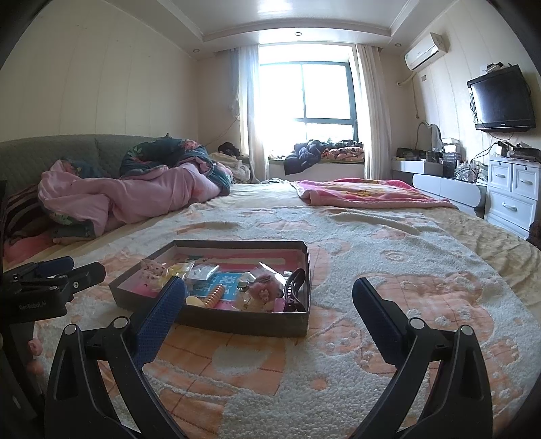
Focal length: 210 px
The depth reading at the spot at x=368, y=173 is 2.56 m.
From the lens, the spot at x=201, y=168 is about 1.24 m away.
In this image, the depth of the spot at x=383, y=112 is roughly 2.30 m.
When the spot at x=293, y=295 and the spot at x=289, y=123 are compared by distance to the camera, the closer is the spot at x=293, y=295.
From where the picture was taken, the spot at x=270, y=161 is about 2.90 m away.
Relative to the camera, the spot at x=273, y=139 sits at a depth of 3.18 m.
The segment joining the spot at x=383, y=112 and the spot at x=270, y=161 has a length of 1.84 m.
